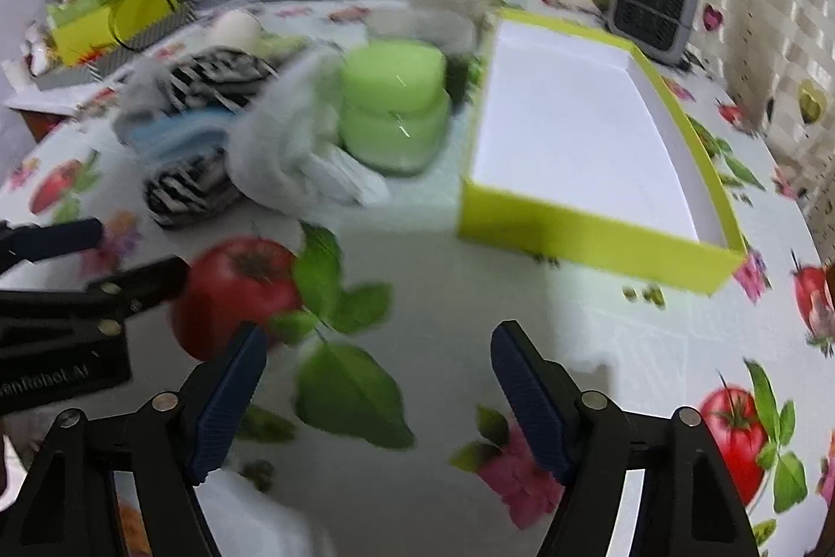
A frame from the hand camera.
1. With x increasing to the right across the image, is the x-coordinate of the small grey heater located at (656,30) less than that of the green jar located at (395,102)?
no
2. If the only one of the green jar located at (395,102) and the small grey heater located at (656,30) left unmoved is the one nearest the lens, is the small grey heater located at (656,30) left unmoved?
no
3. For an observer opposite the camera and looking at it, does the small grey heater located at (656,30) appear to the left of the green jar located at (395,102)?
yes
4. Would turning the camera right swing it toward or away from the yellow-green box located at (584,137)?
toward
